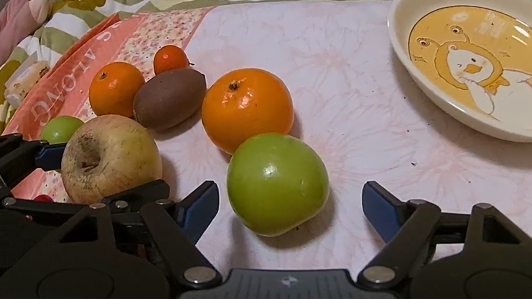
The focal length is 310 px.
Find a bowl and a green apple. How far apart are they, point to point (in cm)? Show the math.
Bowl: pixel (486, 50), depth ≈ 22.4 cm
Green apple: pixel (278, 180), depth ≈ 14.0 cm
Gap across the image ≈ 20.1 cm
Depth gap = 22.4 - 14.0 = 8.4 cm
Straight-line distance = sqrt(gap across the image^2 + depth gap^2) = sqrt(20.1^2 + 8.4^2) = 21.8 cm
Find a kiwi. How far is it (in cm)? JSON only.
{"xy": [173, 94], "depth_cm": 22.2}
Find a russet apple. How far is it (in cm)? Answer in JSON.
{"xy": [110, 155], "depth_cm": 16.1}
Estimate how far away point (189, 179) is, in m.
0.207
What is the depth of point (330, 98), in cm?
23.0
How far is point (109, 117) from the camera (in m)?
0.177
